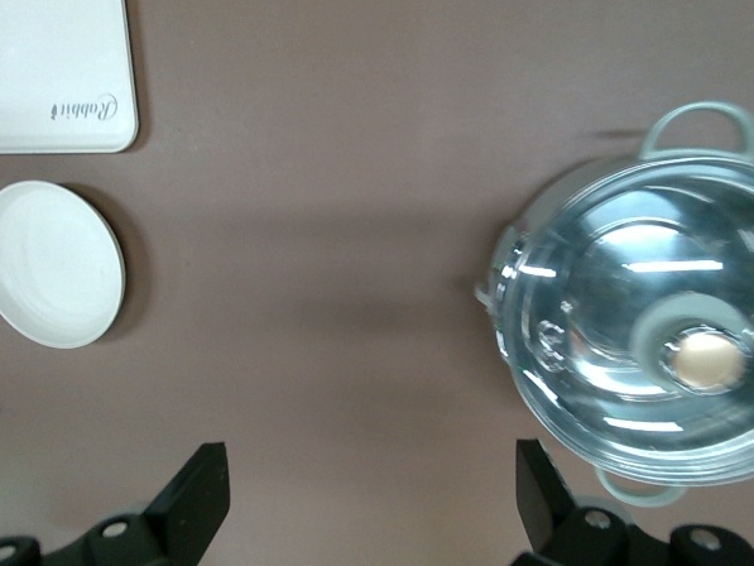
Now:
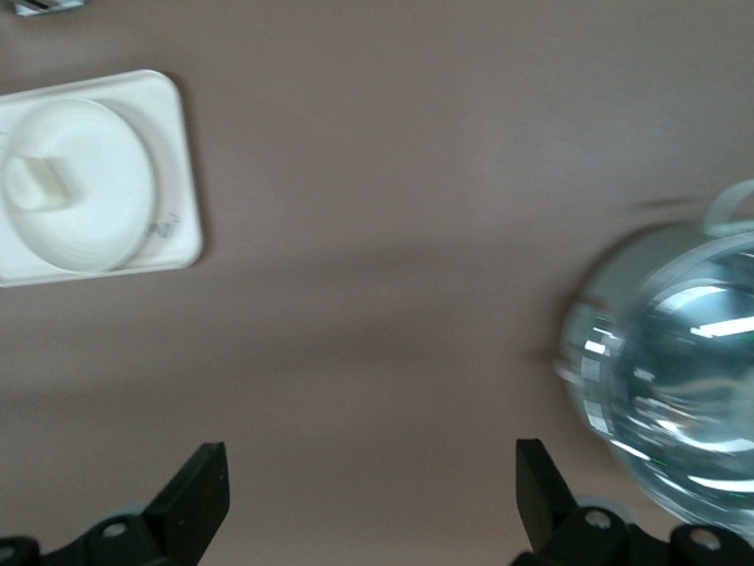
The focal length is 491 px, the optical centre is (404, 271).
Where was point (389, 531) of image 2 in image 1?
[305, 441]
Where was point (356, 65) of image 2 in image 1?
out of view
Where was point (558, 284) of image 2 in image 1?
[497, 209]
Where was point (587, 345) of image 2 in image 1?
[504, 270]
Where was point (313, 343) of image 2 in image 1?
[244, 244]
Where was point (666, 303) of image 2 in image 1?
[599, 238]
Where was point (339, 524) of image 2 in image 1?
[257, 429]
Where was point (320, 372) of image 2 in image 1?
[249, 275]
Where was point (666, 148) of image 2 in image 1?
[627, 73]
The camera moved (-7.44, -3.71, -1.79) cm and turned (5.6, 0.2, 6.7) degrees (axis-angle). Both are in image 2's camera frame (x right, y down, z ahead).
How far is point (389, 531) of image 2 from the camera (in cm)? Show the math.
In image 1: (305, 441)
Lens distortion: small
Corrected for the turn = (305, 441) rotated by (-5.6, -0.2, -6.7) degrees = (323, 508)
Parallax in x = 323 − 389 = -66 px
Pixels from centre = 323 − 404 = -81 px
Depth = (focal length × move right − pixels from centre × move ahead) / parallax = (491 × (-7.44) − (-81) × (-1.79)) / (-66) = (-3653.04 − 144.99) / (-66) = -3798.03 / (-66) = 57.5 cm
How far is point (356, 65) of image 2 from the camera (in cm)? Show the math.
In image 1: out of view, so can't triangulate
Estimated depth ≈ 50.6 cm
